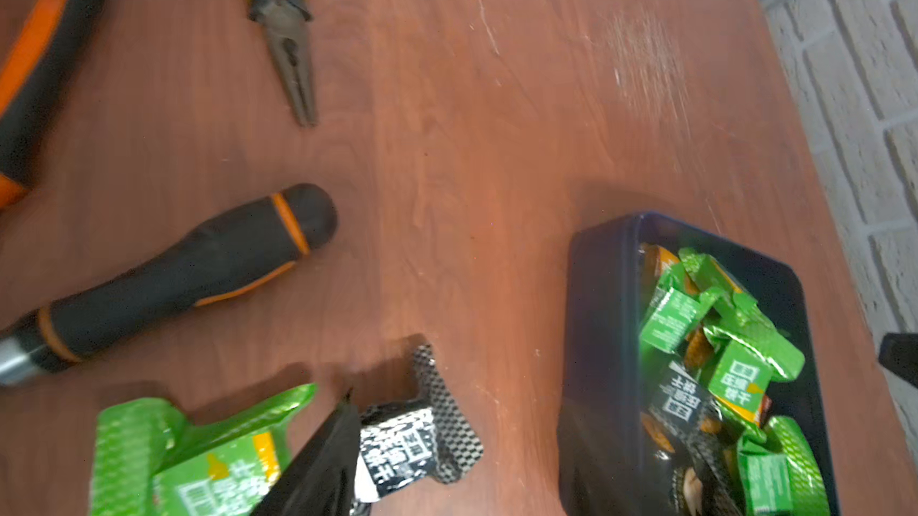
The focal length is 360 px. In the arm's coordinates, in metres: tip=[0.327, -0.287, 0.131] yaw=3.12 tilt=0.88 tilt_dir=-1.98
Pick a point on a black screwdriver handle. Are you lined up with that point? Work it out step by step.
Black screwdriver handle: at (253, 241)
Where the gripper would land if lowered vertically: (373, 379)
Offset right in the image: about -0.064 m
Offset up in the image: about 0.057 m
Image right, in the arm's axes = (cos(yaw), sin(yaw)) = (cos(3.12), sin(3.12)) = (-1.000, 0.022)
Image up, in the arm's axes = (-sin(yaw), cos(yaw)) = (-0.022, -1.000)
Move = offset right * image right + offset up * image up = -0.064 * (-1.000, 0.022) + 0.057 * (-0.022, -1.000) = (0.063, -0.058) m
Target = tip + move = (0.327, -0.287) + (0.063, -0.058) = (0.390, -0.345) m
Distance to move = sqrt(0.063^2 + (-0.058)^2) = 0.086 m
Lined up (within 0.02 m)? 0.086 >= 0.02, so no
